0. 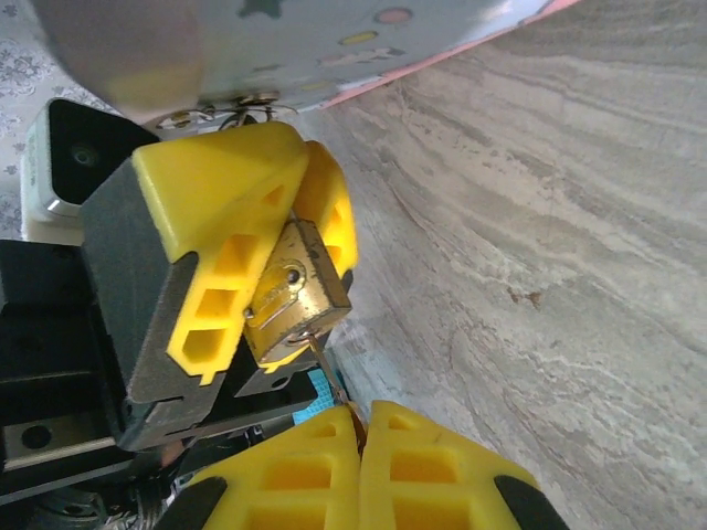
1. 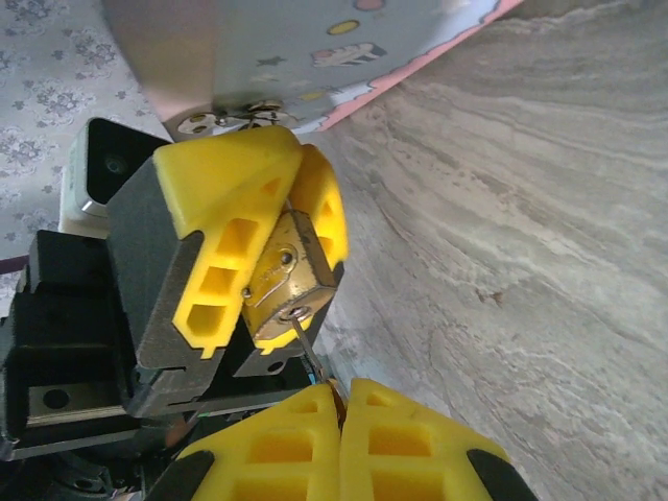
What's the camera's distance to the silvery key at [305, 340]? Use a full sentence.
The camera is separated from the silvery key at [305, 340] by 0.118 m.

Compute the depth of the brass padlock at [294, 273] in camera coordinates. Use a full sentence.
Measured from the camera, the brass padlock at [294, 273] is 0.107 m away.

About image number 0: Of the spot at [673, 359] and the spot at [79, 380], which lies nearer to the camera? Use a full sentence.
The spot at [673, 359] and the spot at [79, 380] differ in depth, and the closer of them is the spot at [673, 359].

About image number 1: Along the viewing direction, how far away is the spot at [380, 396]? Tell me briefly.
The spot at [380, 396] sits 0.082 m from the camera.

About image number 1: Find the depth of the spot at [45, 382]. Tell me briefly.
The depth of the spot at [45, 382] is 0.111 m.

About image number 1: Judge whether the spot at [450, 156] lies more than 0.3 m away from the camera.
No

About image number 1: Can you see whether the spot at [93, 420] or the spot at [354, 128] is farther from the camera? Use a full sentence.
Of the two, the spot at [93, 420] and the spot at [354, 128], the farther is the spot at [354, 128].

